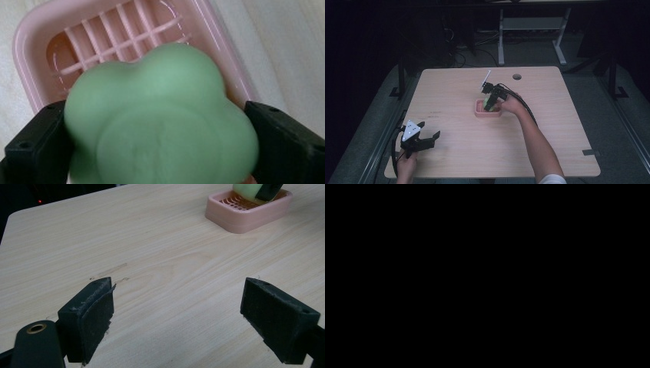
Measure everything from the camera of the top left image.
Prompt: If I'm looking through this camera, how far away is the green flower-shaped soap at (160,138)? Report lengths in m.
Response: 0.066 m from the camera.

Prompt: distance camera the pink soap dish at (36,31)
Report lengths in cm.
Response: 10.1 cm or so.

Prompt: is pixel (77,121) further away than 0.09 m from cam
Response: No

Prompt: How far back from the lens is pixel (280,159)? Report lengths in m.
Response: About 0.079 m from the camera.

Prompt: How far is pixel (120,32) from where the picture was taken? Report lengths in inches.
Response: I'd estimate 5.1 in.

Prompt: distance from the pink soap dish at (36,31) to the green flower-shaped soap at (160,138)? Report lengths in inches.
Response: About 2.8 in.

